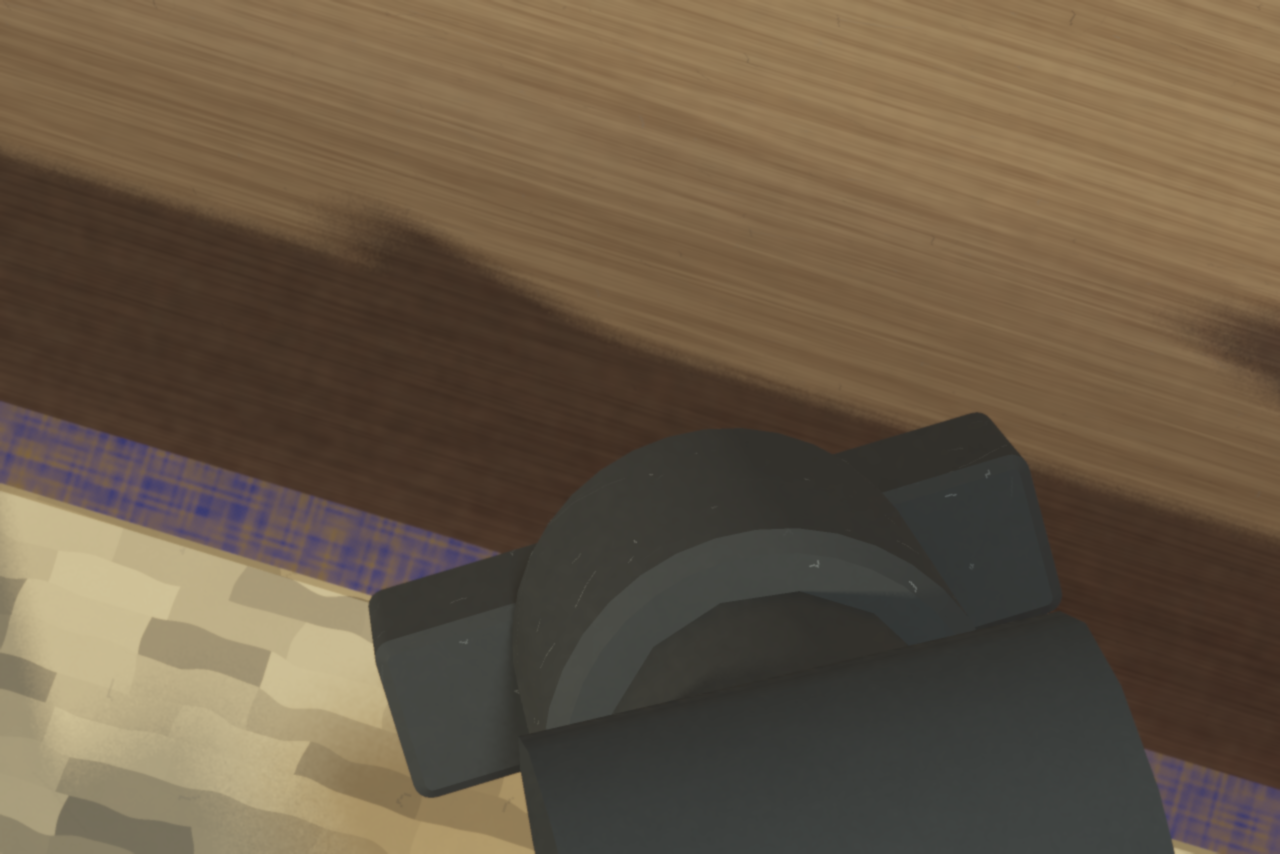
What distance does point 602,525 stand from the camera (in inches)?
24.22

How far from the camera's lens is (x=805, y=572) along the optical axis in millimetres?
579

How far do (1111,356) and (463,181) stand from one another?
0.574 feet

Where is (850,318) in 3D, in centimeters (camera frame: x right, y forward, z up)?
(5.6, 104.8, 2.9)

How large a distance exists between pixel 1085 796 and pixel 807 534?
0.331ft

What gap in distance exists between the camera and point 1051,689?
1.638 feet

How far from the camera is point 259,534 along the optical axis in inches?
64.97

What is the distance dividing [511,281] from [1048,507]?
19.9cm

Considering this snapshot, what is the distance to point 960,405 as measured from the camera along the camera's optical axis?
3.649 ft

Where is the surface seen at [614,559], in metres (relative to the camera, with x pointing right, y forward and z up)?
(-0.004, 0.596, -0.020)

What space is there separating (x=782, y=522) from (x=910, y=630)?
0.98 inches

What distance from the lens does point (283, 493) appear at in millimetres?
1654

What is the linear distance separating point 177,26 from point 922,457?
0.35m

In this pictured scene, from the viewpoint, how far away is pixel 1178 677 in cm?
145.5

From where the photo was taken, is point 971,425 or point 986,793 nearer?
point 986,793

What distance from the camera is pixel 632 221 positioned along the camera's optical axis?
101.4cm

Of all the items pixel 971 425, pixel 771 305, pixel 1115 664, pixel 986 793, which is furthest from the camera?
pixel 1115 664

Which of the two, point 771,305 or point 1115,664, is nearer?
point 771,305

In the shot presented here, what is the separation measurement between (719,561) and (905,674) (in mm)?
75

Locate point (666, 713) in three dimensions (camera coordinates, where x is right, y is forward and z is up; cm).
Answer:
(0.3, 51.1, -3.7)

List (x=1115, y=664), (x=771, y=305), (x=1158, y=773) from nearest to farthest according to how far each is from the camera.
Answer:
(x=771, y=305) → (x=1115, y=664) → (x=1158, y=773)

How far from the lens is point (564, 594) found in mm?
606
